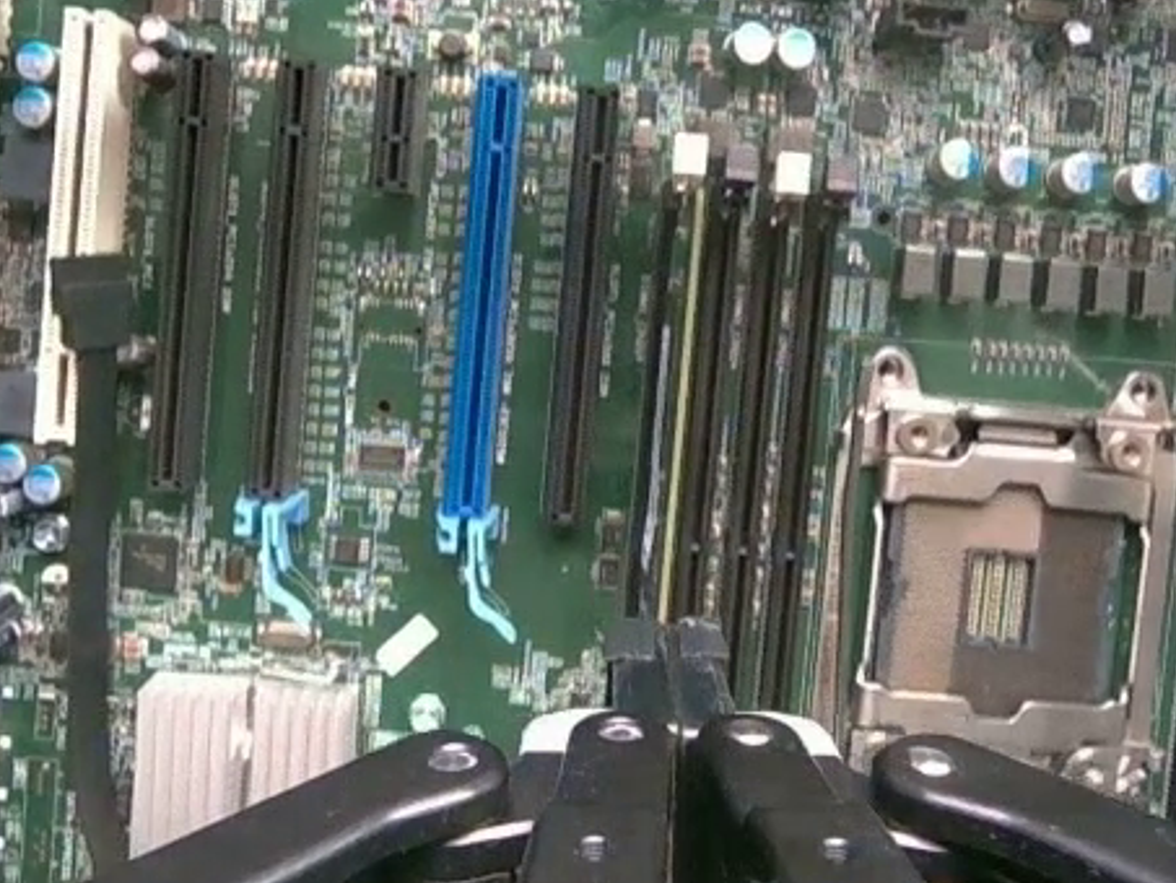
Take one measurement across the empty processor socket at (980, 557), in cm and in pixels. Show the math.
Physical span ≈ 6.6 cm
Edge pixels: (873, 548), (1168, 573)
Apparent span = √((1168 − 873)² + (573 − 548)²) = 296 px
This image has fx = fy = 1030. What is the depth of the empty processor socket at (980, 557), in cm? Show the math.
Depth = focal length × physical span / apparent span = 1030 × 6.6 / 296 = 23.0 cm
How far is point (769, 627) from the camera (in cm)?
21.8
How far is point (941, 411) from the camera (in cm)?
21.5
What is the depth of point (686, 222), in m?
0.213
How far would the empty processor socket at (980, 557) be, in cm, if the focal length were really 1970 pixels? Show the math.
Depth = focal length × physical span / apparent span = 1970 × 6.6 / 296 = 43.9 cm
